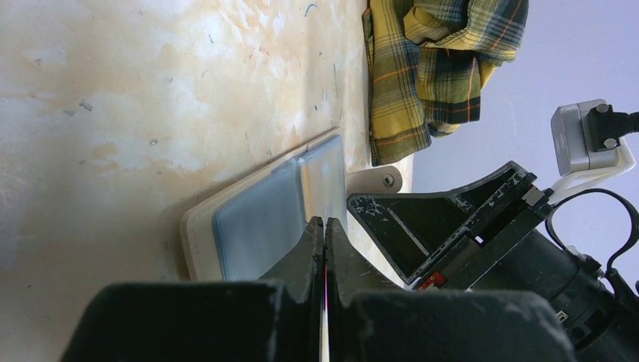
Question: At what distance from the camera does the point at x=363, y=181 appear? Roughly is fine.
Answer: 26 cm.

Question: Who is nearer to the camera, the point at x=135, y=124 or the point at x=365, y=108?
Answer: The point at x=135, y=124.

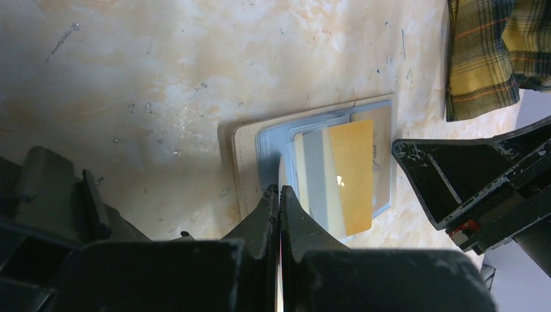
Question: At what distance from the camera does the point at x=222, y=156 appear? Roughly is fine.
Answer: 15 cm.

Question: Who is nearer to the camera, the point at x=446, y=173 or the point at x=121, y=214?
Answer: The point at x=121, y=214.

